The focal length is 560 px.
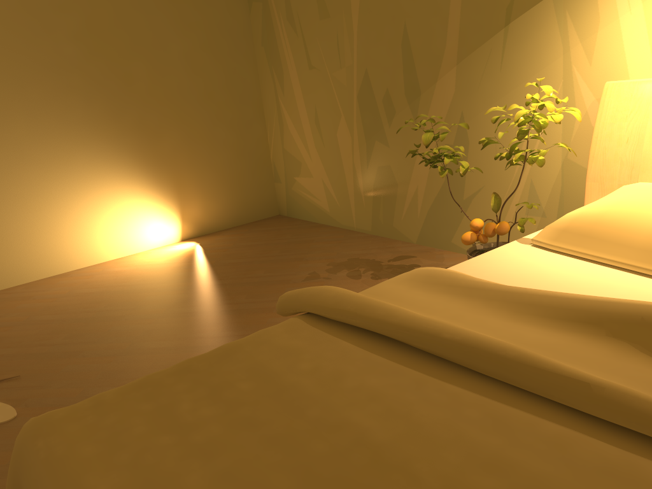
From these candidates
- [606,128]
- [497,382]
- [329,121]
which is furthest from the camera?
[329,121]

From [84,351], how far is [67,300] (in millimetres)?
854

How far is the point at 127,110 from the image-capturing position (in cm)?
392

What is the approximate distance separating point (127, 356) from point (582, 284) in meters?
1.82

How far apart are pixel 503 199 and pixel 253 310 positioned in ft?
4.55

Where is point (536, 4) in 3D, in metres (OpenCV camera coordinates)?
(0.92, -1.06, 2.48)

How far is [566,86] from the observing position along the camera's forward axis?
2465 mm

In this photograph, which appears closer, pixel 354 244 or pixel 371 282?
pixel 371 282

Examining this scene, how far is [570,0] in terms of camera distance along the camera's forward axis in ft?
7.73

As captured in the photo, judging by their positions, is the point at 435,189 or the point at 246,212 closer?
the point at 435,189

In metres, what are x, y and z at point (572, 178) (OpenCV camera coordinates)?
(1.11, -0.30, 2.56)

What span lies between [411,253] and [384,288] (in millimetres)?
1706

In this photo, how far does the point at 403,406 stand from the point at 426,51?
2.43 m

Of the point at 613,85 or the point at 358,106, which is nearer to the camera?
the point at 613,85

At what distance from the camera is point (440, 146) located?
8.15 feet

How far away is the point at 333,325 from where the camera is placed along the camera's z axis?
1464 mm

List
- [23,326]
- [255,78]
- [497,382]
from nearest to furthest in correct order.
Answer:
[497,382]
[23,326]
[255,78]

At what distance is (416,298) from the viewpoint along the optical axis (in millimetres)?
1575

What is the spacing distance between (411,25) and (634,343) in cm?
239

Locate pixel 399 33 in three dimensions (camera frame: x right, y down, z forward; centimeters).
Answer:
(41, -118, 317)

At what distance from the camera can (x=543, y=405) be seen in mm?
1024

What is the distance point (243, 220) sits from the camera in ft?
15.1

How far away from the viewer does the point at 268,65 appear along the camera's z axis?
4323 millimetres
